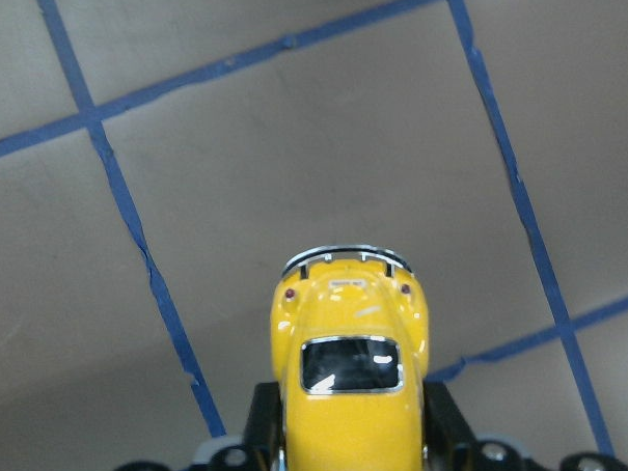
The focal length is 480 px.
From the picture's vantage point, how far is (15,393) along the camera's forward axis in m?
0.305

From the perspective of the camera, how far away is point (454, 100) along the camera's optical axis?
0.987ft

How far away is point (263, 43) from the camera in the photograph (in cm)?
29.6

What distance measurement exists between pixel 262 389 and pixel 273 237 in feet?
0.524

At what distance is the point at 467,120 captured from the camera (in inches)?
11.89

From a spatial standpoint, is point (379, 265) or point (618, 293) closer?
point (379, 265)

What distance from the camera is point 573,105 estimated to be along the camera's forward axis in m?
0.304

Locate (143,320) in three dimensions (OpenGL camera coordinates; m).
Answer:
(-0.108, -0.054, -0.304)

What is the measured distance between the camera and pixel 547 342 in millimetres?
312

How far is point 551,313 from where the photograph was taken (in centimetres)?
31.1

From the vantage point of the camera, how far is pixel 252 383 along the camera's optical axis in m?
0.308

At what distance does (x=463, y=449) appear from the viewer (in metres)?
0.116

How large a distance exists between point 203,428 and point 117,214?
0.147 meters

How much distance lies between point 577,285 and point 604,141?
3.73 inches

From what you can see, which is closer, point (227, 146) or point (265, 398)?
point (265, 398)

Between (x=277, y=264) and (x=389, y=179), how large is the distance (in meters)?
0.089

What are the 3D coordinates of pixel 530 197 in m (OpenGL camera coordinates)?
(0.139, 0.024, -0.307)

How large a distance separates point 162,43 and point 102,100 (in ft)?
0.168

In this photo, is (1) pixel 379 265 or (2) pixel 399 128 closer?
(1) pixel 379 265

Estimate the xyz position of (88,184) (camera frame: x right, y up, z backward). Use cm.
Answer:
(-14.0, 3.2, -29.9)

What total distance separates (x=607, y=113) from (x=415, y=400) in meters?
0.269
